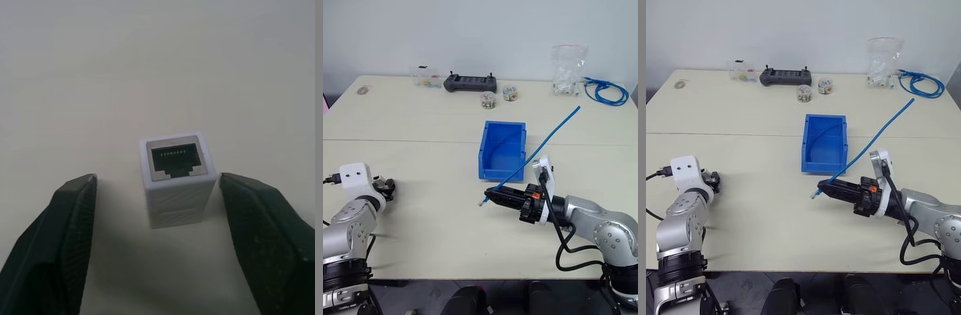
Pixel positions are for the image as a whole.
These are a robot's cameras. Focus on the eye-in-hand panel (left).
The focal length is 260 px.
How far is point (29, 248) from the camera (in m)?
0.060
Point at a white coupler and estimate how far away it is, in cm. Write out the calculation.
Position in the image: (178, 187)
Endpoints: (143, 185), (217, 174)
Apparent span = sqrt((217 - 143)^2 + (185 - 174)^2) = 75 px
Actual span ≈ 2.2 cm
Depth = focal length * actual span / apparent span = 260 * 2.2 / 75 = 7.6 cm
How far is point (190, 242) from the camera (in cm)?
9.4
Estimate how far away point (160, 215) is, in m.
0.090
